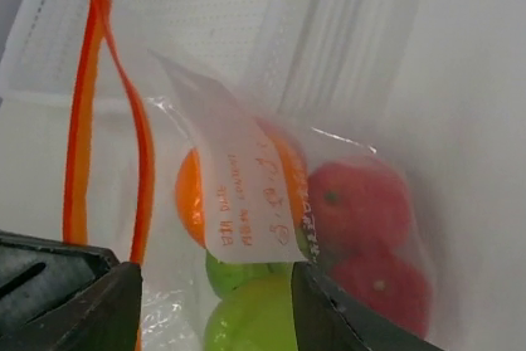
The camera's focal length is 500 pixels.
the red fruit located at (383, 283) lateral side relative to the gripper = Right.
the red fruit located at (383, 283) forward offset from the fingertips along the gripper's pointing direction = 3.3 inches.
